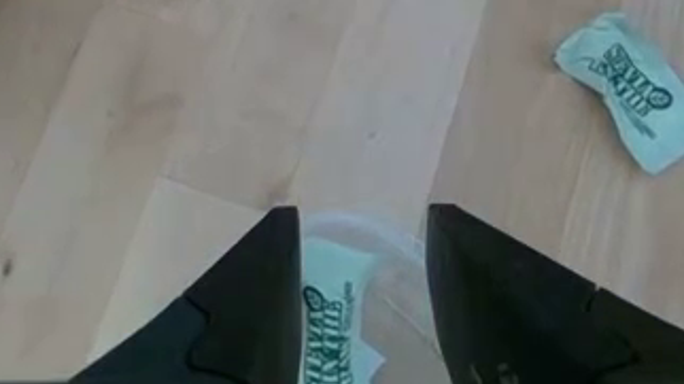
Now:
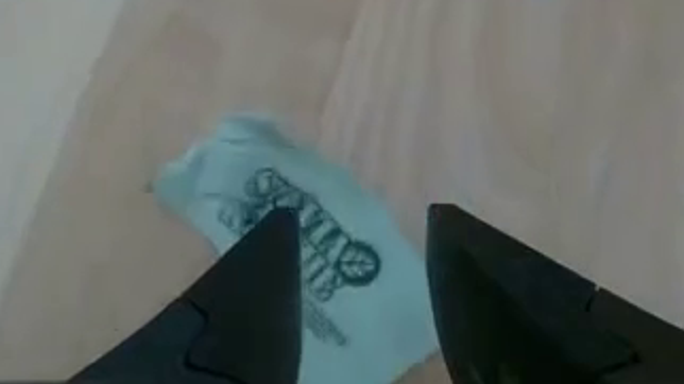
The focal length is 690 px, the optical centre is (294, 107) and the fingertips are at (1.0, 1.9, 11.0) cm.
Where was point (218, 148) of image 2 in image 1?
[590, 32]
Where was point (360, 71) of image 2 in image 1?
out of view
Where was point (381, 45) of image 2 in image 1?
out of view
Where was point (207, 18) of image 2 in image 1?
out of view
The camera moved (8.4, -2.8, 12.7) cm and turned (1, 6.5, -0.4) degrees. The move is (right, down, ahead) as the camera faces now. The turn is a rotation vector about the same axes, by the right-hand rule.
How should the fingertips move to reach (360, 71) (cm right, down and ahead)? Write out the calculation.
Same point in image 1: out of view, so can't triangulate
Depth by eye: about 14.2 cm
Right of the camera = (x - centre x) * depth / focal length = (360 - 294) * 14.2 / 690 = 1.4 cm
Down from the camera = (y - centre y) * depth / focal length = (71 - 107) * 14.2 / 690 = -0.7 cm
From the fingertips = (right, down, depth) - fingertips = (1.4, -0.7, 14.2) - (1.0, 1.9, 11.0) = (0.4, -2.6, 3.2) cm
Between the fingers? no
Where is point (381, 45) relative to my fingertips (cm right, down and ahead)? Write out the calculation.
Same point in image 1: out of view, so can't triangulate
Depth by eye: about 14.4 cm
Right of the camera = (x - centre x) * depth / focal length = (381 - 294) * 14.4 / 690 = 1.8 cm
Down from the camera = (y - centre y) * depth / focal length = (45 - 107) * 14.4 / 690 = -1.3 cm
From the fingertips = (right, down, depth) - fingertips = (1.8, -1.3, 14.4) - (1.0, 1.9, 11.0) = (0.8, -3.2, 3.4) cm
Between the fingers? no
